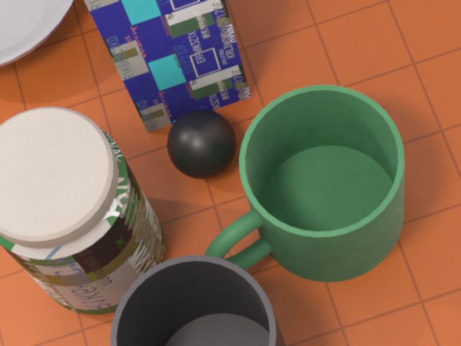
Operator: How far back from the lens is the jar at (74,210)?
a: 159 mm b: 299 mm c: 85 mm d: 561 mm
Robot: d: 561 mm
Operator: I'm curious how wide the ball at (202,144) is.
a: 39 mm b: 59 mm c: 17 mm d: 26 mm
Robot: a: 39 mm
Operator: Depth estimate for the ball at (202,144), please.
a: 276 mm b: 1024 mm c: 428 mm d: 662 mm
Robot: d: 662 mm
